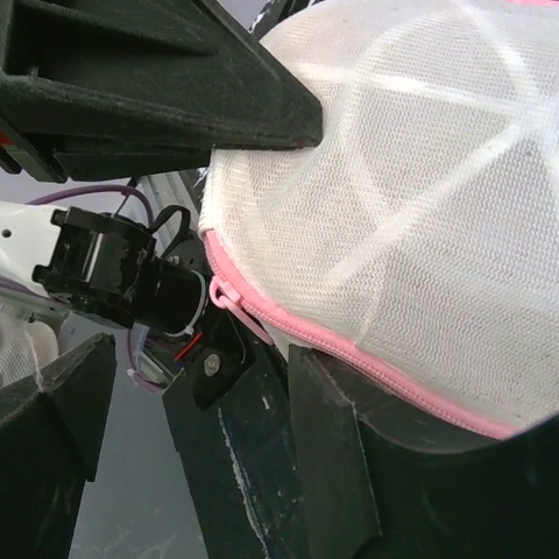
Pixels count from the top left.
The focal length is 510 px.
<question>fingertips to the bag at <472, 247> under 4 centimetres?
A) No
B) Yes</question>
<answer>A)</answer>
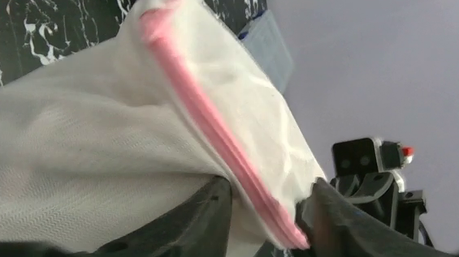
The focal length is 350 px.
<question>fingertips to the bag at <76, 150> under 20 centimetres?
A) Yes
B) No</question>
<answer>A)</answer>
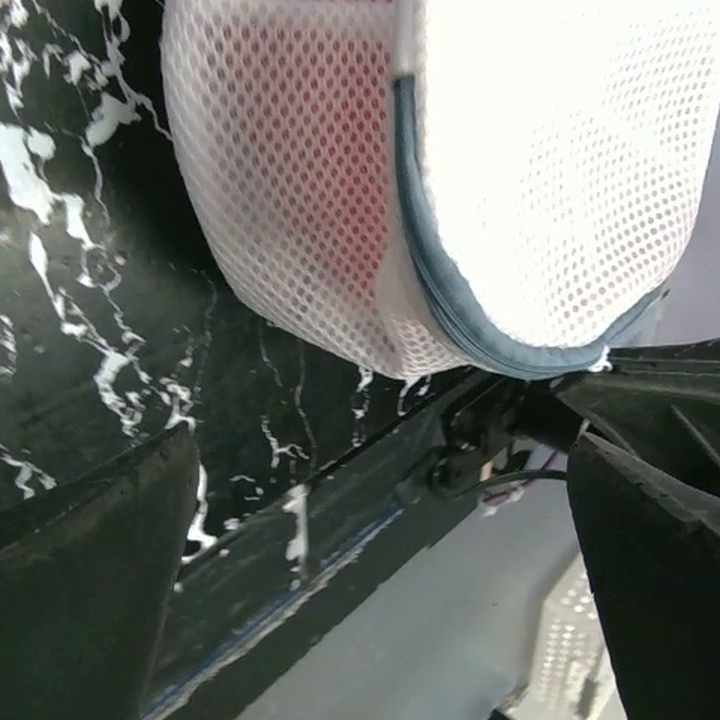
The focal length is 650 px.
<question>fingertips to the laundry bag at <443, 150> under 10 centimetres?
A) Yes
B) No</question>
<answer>A)</answer>
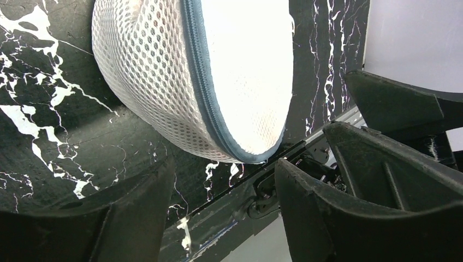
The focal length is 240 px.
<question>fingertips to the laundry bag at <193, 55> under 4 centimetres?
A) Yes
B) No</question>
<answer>B)</answer>
